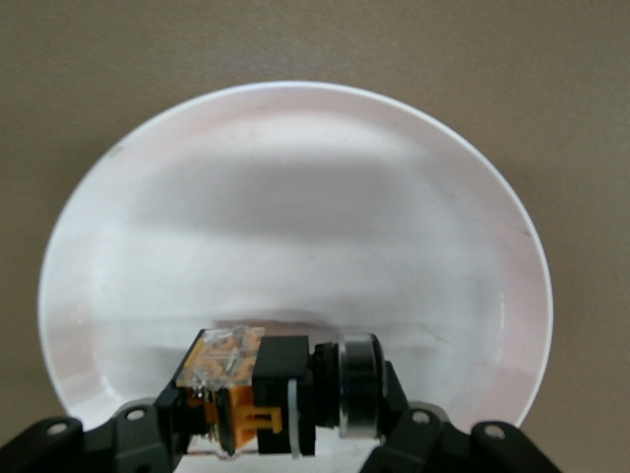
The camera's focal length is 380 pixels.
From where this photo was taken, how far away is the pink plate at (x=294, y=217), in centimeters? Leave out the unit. 14
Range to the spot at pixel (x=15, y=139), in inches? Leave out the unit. 5
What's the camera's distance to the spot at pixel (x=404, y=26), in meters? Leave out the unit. 0.12
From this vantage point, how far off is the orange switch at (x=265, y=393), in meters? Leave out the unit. 0.11
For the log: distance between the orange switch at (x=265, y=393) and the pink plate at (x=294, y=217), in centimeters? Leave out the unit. 6
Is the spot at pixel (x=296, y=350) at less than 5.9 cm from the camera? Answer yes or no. no
